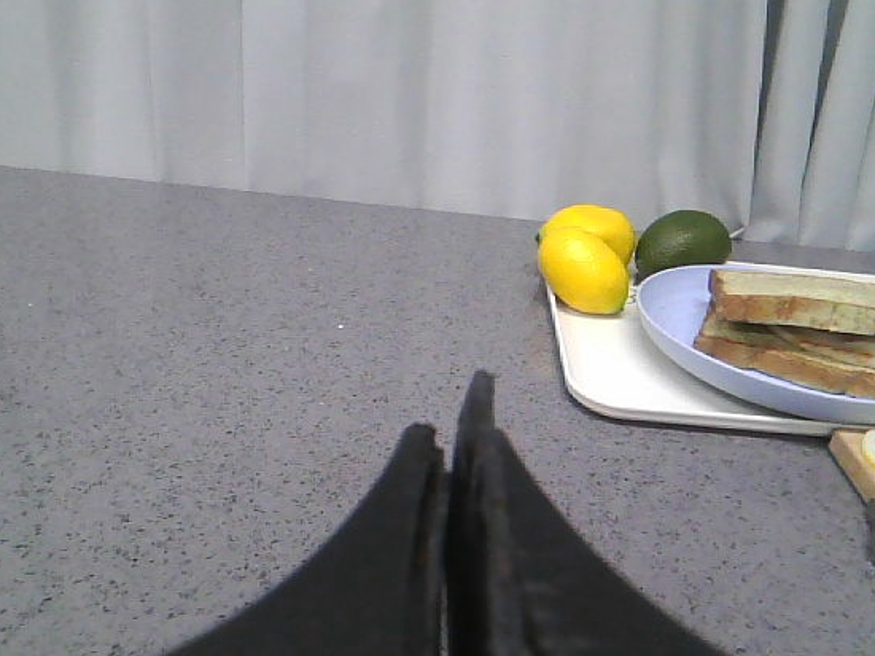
If you cropped inward from the right edge of this photo, which would be cut off first, the whole lemon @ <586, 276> or the sandwich?
the sandwich

A puck slides from the green fruit @ <681, 238> horizontally toward the left border of the image. Will it go over the image's central vertical line?
yes

If the photo is rotated 180 degrees, on which side of the sandwich does the green fruit @ <681, 238> appear, right or left?
right

Moving the plate @ <675, 293> the least distance sideways to touch a side border, which border, right or left, would it touch?
right

